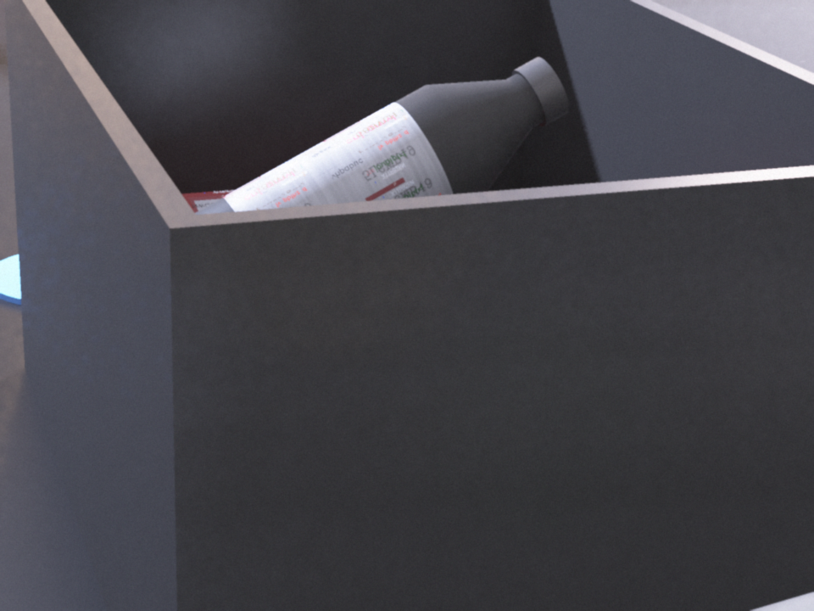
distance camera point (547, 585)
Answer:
0.59 m
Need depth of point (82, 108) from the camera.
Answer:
0.63 m
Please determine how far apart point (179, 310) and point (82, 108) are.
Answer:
0.16 m
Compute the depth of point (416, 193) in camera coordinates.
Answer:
0.75 m
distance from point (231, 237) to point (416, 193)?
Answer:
0.26 m
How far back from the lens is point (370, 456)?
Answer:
0.54 m
